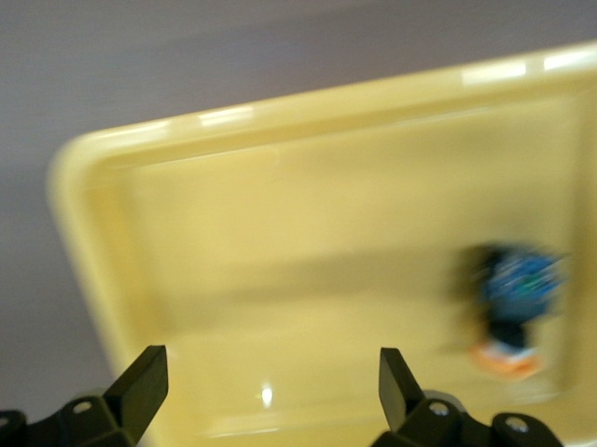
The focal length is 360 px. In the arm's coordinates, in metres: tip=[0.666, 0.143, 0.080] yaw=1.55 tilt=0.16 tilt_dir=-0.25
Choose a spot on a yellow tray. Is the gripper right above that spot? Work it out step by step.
Yellow tray: pixel (281, 237)
Going straight down, the gripper lands at: (287, 281)
Offset right in the image ≈ -0.004 m
Offset up in the image ≈ 0.031 m
Image right, in the arm's axes = (cos(yaw), sin(yaw)) = (cos(1.55), sin(1.55)) = (0.021, 1.000)
Image up, in the arm's axes = (-sin(yaw), cos(yaw)) = (-1.000, 0.021)
Move = offset right · image right + offset up · image up = -0.004 · (0.021, 1.000) + 0.031 · (-1.000, 0.021) = (-0.031, -0.003) m
New position = tip + move = (0.666, 0.143) + (-0.031, -0.003) = (0.635, 0.140) m
Length of the move = √((-0.031)² + (-0.003)²) = 0.031 m
Lined up (within 0.02 m)? 0.031 ≥ 0.02, so no
